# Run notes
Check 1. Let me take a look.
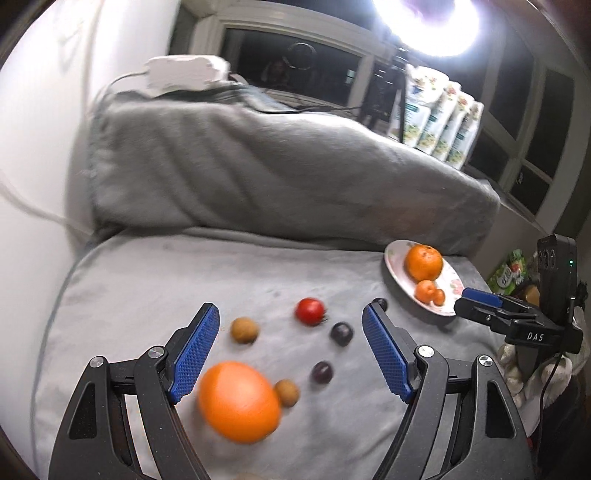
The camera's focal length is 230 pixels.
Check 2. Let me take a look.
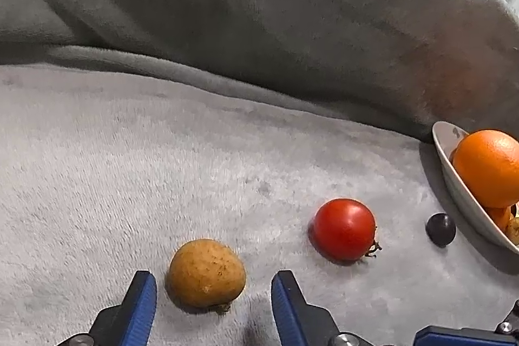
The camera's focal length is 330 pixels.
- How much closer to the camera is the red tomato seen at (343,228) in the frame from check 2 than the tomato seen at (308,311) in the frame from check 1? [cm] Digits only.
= 9.7
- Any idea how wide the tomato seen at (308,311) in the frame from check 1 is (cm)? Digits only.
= 3.7
